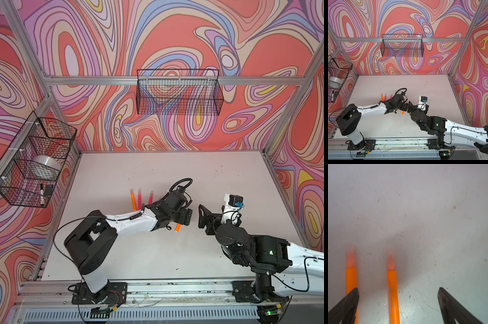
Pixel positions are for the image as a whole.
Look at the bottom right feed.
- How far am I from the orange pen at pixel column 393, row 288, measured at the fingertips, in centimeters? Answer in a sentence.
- The gap between the jaw tips and the orange pen at pixel column 393, row 288 is about 5.9 centimeters.
